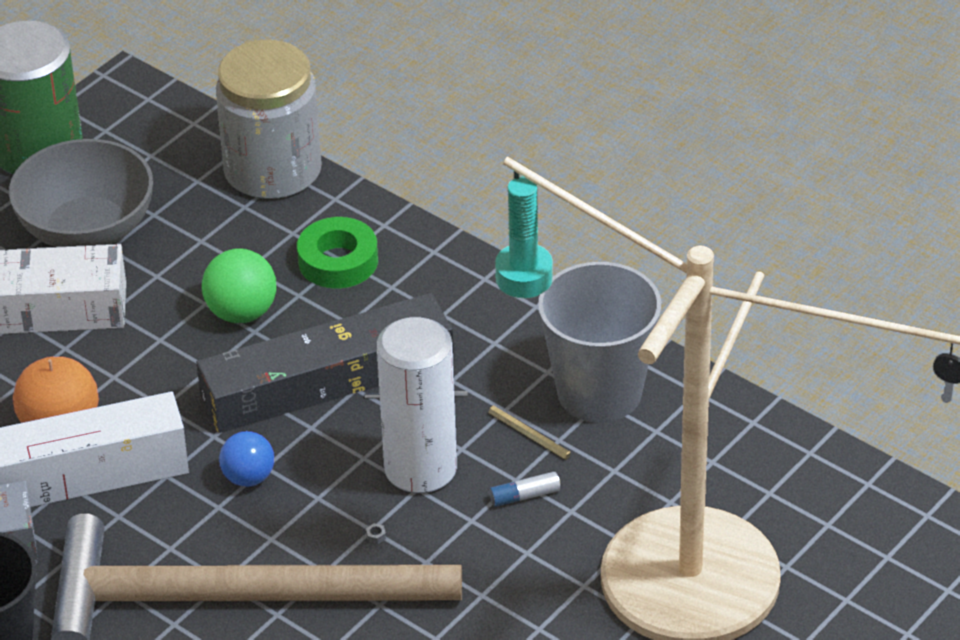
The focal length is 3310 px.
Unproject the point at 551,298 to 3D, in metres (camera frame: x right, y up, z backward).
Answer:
(0.053, 0.016, -2.449)

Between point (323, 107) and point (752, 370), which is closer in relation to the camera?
point (752, 370)

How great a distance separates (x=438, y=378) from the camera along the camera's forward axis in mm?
2341

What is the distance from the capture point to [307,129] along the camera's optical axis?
103.26 inches

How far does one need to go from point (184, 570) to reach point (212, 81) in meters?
1.88

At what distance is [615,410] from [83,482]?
1.297ft

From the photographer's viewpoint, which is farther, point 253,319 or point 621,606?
point 253,319

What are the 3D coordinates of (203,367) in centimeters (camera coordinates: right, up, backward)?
(-20.6, -3.5, -246.5)

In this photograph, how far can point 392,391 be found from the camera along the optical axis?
2.35 meters

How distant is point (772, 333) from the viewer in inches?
149.42

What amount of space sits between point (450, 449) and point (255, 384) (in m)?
0.16

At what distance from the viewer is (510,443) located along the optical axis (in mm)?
2454

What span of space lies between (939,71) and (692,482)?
195.5cm

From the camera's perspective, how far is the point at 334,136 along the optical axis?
160.06 inches

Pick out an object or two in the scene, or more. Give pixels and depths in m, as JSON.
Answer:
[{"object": "can", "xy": [417, 404], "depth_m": 2.351}, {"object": "battery", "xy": [524, 489], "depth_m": 2.402}]

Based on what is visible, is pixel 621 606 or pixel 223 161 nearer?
pixel 621 606

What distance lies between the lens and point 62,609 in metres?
2.31

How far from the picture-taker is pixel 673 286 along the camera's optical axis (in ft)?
12.65
